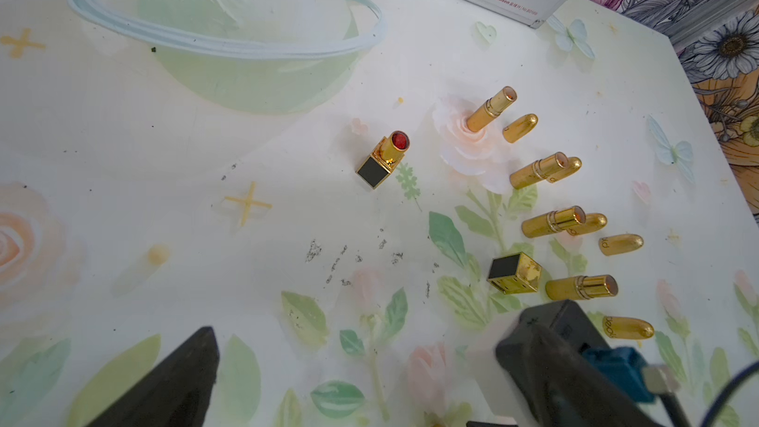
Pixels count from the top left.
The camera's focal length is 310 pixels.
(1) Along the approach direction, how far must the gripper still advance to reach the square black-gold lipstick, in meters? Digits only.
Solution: 0.164
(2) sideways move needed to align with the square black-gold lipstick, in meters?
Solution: right by 0.008
